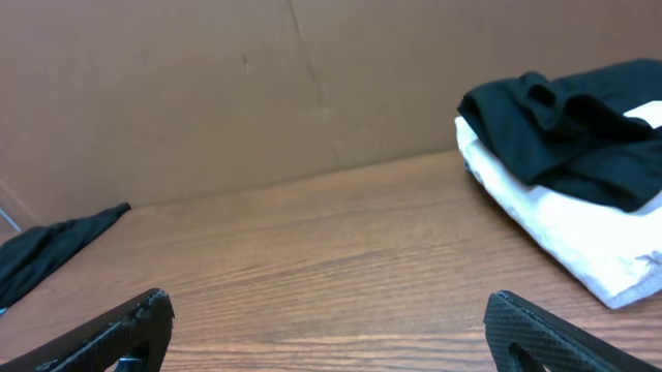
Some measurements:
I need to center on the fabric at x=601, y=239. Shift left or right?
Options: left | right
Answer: right
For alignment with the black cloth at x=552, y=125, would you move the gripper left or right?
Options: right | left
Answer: right
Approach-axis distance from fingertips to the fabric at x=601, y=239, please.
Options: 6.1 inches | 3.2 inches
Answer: 6.1 inches
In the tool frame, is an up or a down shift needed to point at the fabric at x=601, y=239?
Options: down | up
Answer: down
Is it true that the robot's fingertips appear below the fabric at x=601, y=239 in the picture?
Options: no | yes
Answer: yes
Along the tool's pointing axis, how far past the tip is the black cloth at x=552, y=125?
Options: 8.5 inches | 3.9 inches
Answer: 8.5 inches
